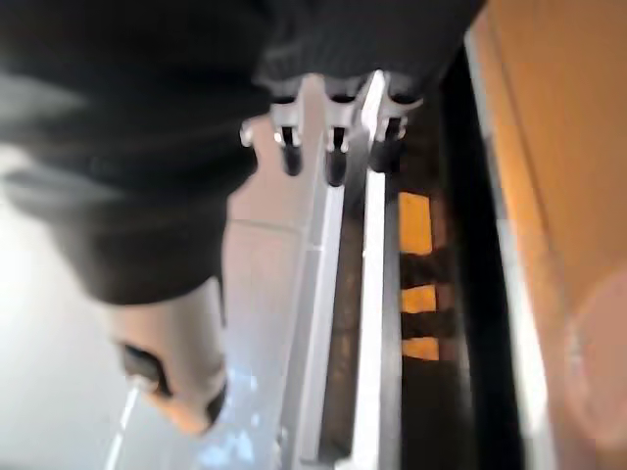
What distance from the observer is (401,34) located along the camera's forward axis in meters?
0.073

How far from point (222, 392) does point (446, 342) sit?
8.4 cm

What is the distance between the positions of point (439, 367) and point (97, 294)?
0.340 ft

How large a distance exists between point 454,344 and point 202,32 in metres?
0.115

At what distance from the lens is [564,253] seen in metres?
0.101

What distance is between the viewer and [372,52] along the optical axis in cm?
7.7

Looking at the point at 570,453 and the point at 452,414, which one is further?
the point at 452,414

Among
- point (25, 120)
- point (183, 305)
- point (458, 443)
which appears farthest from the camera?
point (458, 443)

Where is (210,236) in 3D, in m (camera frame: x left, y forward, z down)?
(0.019, 0.066, -0.003)

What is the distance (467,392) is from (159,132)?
11.7cm

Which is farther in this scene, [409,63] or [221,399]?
[221,399]

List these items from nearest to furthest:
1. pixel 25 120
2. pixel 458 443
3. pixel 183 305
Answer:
pixel 25 120 < pixel 183 305 < pixel 458 443

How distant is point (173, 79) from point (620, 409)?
0.128 meters

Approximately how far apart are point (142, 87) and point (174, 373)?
8.1 cm

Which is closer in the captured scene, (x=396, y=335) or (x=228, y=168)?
(x=228, y=168)

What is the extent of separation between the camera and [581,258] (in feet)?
0.323

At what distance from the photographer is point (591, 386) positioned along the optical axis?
84mm

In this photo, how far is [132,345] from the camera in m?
0.084

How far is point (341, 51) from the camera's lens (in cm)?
7.5

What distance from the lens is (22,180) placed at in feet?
0.160

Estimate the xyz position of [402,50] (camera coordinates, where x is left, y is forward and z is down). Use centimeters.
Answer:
(-2.5, 7.8, -5.0)

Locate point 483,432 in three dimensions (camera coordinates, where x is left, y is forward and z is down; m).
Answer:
(-0.057, 0.097, 0.058)

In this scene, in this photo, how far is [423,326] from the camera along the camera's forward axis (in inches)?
4.35
